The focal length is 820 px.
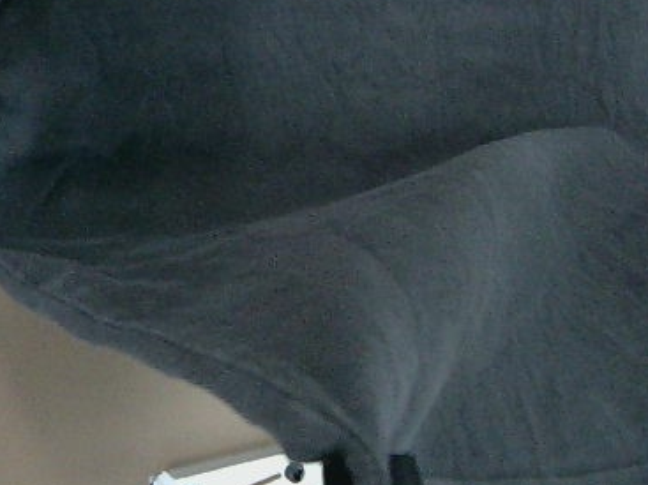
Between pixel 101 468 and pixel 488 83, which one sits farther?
pixel 488 83

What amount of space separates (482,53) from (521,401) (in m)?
0.210

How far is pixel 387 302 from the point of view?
0.839 ft

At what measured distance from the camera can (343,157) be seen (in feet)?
1.333

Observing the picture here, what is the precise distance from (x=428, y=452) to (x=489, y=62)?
244 millimetres

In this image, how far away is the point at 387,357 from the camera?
22.8 cm

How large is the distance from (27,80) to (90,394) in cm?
12.6

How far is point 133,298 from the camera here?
24.7 cm

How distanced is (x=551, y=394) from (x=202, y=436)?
153 mm

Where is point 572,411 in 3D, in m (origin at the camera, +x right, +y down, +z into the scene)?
(0.106, 0.072, 0.358)

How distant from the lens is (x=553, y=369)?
371mm

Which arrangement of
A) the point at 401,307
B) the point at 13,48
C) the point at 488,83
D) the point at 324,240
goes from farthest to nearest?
the point at 488,83
the point at 13,48
the point at 324,240
the point at 401,307

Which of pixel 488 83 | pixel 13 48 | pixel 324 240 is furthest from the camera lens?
pixel 488 83

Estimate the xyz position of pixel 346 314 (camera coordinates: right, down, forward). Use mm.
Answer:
(7, 21, 237)

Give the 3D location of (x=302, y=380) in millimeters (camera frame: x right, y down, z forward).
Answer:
(-5, 32, 195)

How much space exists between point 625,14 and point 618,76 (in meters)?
0.048

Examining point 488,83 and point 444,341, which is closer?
point 444,341

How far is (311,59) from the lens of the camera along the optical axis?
399mm

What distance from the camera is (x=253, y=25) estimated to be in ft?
1.249

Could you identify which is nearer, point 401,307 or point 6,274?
point 401,307

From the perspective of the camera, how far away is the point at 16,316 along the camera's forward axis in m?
0.304

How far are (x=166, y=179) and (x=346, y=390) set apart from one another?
186 millimetres

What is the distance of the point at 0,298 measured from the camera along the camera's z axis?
0.300m
